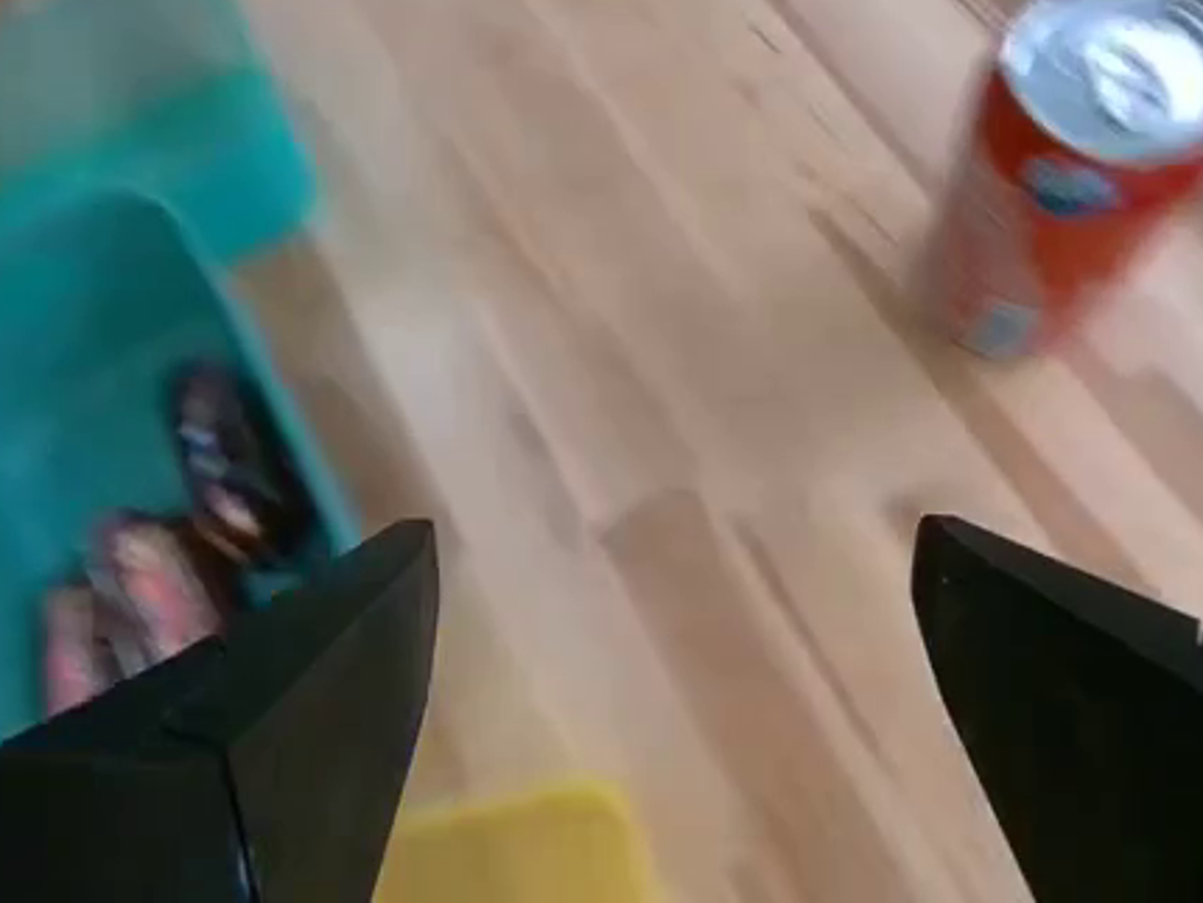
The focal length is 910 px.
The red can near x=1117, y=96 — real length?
11.0 centimetres
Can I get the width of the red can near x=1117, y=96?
6.1 centimetres
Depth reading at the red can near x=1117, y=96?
22.5 centimetres
